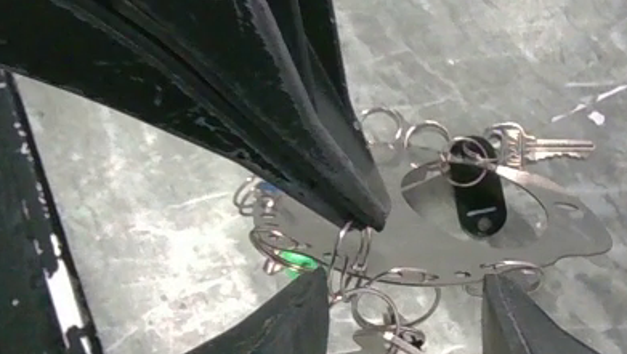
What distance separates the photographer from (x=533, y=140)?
1.055 feet

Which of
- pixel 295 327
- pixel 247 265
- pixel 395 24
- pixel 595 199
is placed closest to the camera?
pixel 295 327

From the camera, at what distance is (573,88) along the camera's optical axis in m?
0.325

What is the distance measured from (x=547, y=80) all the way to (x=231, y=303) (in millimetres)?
184

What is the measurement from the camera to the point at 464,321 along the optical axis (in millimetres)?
303

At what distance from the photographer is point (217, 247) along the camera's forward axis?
338 millimetres

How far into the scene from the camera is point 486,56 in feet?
1.115

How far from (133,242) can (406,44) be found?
16.4 cm

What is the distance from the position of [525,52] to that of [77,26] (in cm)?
26.8

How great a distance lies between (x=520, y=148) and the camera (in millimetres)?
321

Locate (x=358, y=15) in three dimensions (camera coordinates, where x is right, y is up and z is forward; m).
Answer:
(0.024, 0.083, 0.361)

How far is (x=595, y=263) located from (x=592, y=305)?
0.063 feet

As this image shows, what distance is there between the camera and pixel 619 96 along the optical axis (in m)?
0.319

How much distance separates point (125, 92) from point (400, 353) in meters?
0.212

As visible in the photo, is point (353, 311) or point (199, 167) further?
point (199, 167)

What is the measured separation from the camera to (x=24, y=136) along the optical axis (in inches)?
14.86

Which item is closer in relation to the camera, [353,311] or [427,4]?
[353,311]

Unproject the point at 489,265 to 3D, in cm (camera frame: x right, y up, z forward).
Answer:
(8.0, -4.0, 30.7)

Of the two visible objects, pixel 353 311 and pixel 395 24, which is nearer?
pixel 353 311

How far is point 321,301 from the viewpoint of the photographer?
146 mm

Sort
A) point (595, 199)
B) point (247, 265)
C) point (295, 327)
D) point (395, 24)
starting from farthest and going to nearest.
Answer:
point (395, 24), point (247, 265), point (595, 199), point (295, 327)

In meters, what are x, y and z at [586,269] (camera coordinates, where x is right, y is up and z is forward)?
(0.123, -0.042, 0.298)

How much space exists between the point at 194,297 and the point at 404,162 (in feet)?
0.380
